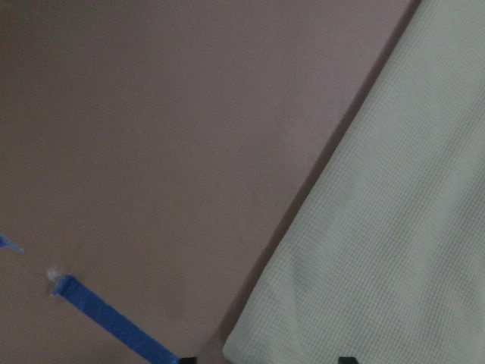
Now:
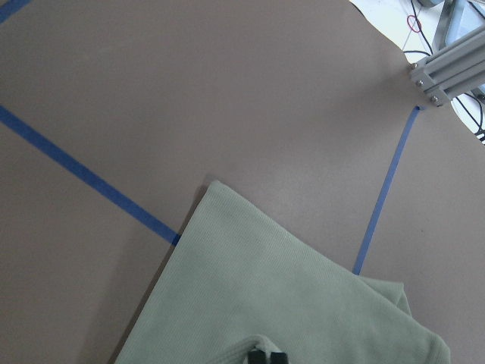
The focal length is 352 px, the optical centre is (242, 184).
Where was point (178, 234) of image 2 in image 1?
out of view
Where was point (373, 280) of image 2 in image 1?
out of view
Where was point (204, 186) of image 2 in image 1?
out of view
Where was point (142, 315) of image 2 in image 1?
out of view
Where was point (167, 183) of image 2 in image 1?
out of view
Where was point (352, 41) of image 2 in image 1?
out of view
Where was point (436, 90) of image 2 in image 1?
out of view
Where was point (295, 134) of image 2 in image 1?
out of view
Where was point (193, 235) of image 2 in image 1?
out of view
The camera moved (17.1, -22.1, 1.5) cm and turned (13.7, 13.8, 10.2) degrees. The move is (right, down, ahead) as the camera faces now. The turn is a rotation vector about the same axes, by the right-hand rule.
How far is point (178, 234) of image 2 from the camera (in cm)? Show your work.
Same point in image 1: out of view, so can't triangulate
Estimated depth ~ 29.8 cm
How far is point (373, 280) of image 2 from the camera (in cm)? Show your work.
Same point in image 1: out of view, so can't triangulate
Estimated depth ~ 38.1 cm
